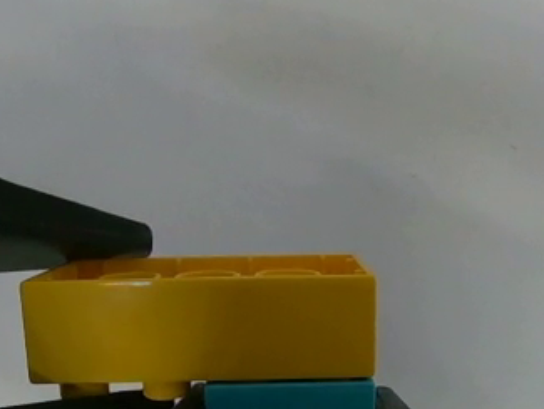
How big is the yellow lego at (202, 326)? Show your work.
Real span ~ 6.3 cm
Endpoints: (25, 331), (374, 322)
Span in pixels = sqrt((374 - 25)**2 + (331 - 322)**2) = 349 px
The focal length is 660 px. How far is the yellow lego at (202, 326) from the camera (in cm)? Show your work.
Distance = focal length * real span / span in pixels = 660 * 6.3 / 349 = 11.9 cm
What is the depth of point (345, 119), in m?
0.25
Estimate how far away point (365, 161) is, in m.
0.25
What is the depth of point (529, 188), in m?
0.23
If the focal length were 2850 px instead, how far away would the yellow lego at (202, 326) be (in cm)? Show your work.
Distance = focal length * real span / span in pixels = 2850 * 6.3 / 349 = 51.4 cm
